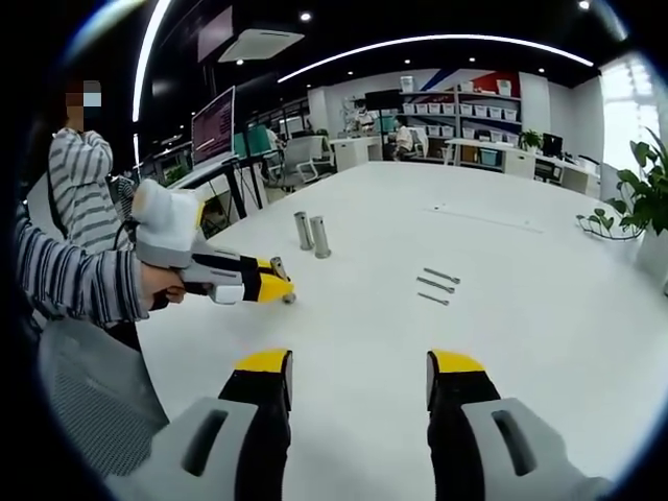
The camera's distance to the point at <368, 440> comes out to 0.124 meters.
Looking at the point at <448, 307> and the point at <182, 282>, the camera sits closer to the point at <182, 282>.
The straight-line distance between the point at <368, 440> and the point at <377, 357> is 0.082 meters.
